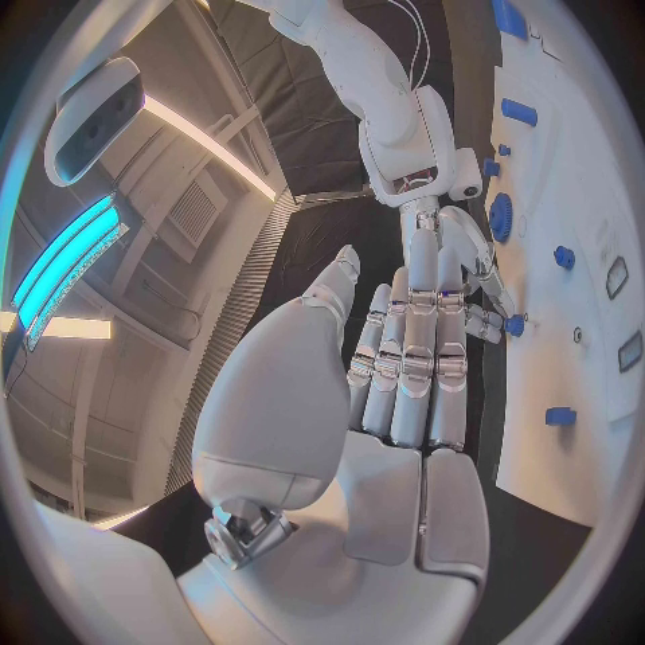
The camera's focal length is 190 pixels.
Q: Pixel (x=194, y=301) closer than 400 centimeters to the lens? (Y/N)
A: Y
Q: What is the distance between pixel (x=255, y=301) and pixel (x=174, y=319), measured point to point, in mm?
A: Roughly 982 millimeters
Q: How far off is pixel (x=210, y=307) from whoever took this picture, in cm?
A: Roughly 150.8 centimeters
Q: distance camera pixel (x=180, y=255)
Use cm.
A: Roughly 143.8 centimeters
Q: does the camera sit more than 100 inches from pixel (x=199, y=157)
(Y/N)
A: N
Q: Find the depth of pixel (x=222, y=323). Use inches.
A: Roughly 53.8 inches
